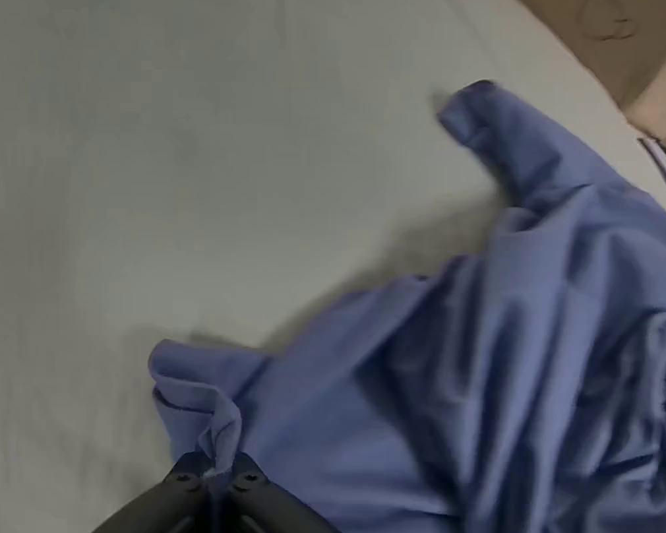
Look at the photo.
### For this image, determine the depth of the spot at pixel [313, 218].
163 millimeters

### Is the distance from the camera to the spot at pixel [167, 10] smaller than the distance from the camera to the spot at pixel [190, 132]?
No

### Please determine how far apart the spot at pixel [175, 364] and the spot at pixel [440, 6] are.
449 millimeters

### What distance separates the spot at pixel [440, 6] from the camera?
361 millimeters

